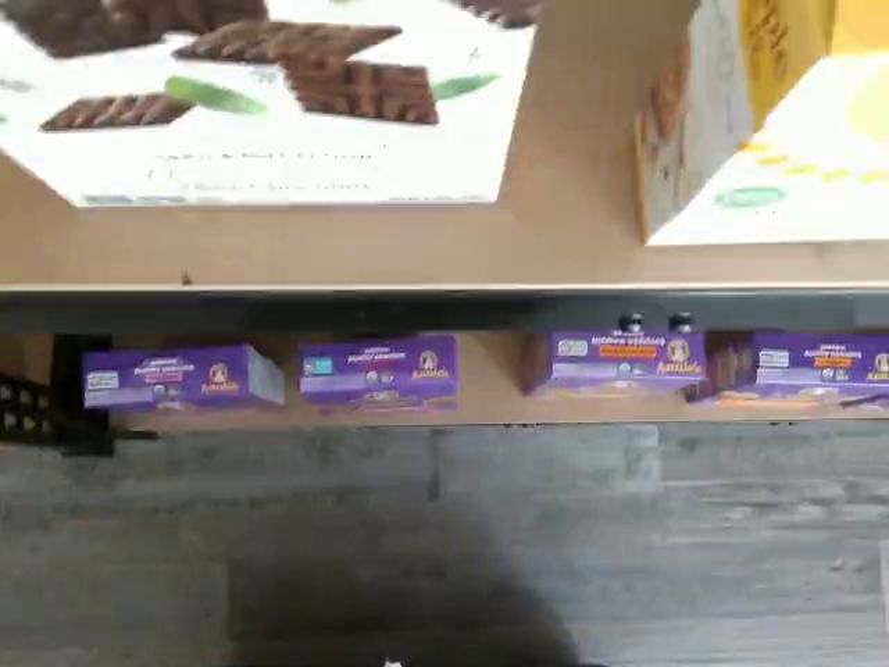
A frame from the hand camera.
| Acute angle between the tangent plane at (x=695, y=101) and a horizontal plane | 90° |
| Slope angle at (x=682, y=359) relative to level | 2° |
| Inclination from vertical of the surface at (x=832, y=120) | 1° |
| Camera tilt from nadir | 9° |
